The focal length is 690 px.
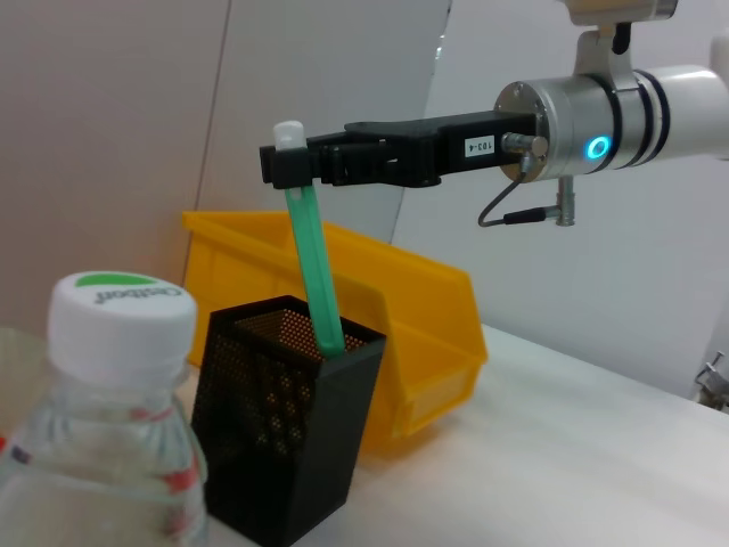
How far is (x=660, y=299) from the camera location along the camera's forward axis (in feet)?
2.69

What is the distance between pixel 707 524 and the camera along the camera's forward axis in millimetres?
503

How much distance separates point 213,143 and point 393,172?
25.2cm

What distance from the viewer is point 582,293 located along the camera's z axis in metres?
0.85

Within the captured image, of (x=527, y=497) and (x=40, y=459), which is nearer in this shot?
(x=40, y=459)

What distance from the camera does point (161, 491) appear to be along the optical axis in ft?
0.57

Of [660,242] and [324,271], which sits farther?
[660,242]

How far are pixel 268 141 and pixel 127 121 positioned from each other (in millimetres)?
164

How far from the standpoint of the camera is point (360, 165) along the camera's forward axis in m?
0.35

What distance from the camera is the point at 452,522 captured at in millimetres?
429

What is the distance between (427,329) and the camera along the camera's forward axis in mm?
567

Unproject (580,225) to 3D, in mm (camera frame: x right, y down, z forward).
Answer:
(270, -62, 841)

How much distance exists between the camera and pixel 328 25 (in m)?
0.65

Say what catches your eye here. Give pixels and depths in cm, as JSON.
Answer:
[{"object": "glue", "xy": [313, 274], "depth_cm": 35.7}]

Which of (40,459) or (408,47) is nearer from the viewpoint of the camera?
(40,459)

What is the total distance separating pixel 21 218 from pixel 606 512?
43.2 cm

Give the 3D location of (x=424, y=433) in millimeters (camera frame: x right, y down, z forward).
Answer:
(52, 122, 538)

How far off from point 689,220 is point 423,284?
40.1cm
